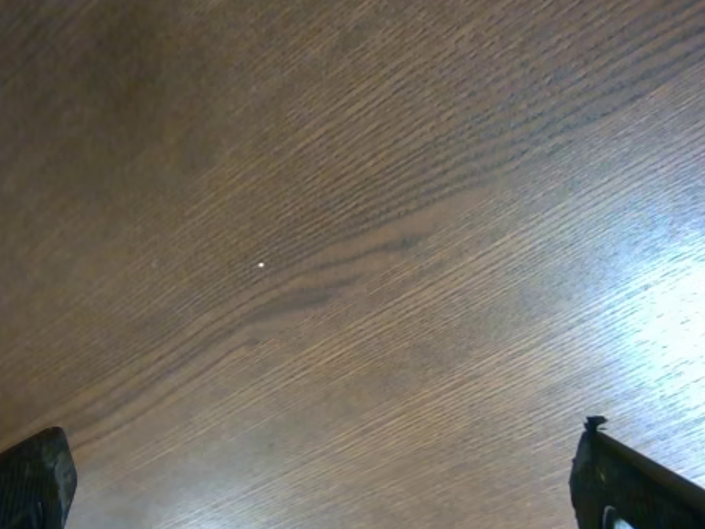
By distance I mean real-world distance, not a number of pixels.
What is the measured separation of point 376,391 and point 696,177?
0.174m

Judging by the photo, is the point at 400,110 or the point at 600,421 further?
the point at 600,421

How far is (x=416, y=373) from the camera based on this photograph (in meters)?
0.261

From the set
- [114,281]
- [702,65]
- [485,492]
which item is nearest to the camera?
[702,65]

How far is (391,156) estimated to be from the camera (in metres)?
0.231

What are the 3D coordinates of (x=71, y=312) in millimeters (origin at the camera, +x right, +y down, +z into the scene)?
(-151, 26, 265)

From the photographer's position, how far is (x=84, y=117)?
23.5 centimetres

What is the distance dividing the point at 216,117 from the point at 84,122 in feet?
0.215

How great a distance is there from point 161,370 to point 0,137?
14.2 cm

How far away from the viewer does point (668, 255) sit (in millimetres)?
235

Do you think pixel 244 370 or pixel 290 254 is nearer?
pixel 290 254

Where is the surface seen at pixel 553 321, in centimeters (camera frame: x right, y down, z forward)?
(9.5, 2.7, 24.8)

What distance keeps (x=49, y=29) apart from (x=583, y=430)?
1.052 ft

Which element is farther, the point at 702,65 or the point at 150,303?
the point at 150,303

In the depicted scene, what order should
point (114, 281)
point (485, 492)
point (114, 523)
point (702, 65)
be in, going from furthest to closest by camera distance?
point (114, 523) > point (485, 492) > point (114, 281) > point (702, 65)

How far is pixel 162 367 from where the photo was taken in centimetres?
27.0

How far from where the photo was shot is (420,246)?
0.241 m

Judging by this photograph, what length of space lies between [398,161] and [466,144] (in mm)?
30

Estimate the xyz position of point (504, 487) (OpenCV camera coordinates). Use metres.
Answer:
(0.081, 0.119, 0.277)

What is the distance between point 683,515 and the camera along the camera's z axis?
0.069m

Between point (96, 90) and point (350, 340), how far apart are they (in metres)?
0.170

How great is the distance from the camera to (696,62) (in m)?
0.212

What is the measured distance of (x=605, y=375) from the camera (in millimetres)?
254
